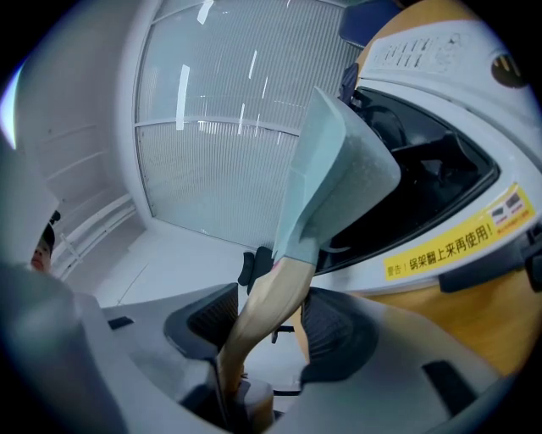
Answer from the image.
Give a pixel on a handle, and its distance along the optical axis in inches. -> (x=269, y=305), 3 inches
